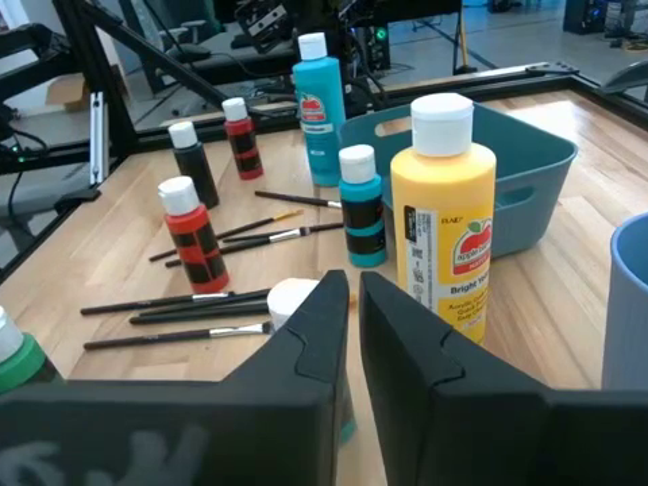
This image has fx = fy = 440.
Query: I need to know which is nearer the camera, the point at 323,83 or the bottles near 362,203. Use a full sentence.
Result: Of the two, the point at 323,83 and the bottles near 362,203, the one nearest the camera is the bottles near 362,203.
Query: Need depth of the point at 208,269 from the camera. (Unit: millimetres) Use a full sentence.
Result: In camera coordinates, the point at 208,269 has a depth of 363 millimetres.
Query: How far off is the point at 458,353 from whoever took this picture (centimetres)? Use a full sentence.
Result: Measured from the camera, the point at 458,353 is 6.7 centimetres away.
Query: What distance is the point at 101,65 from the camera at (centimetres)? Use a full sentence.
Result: The point at 101,65 has a depth from the camera of 65.9 centimetres.
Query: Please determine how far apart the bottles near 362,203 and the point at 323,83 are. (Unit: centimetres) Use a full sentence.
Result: As the crow flies, the bottles near 362,203 to the point at 323,83 is 17.6 centimetres.
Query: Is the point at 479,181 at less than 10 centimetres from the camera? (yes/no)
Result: no
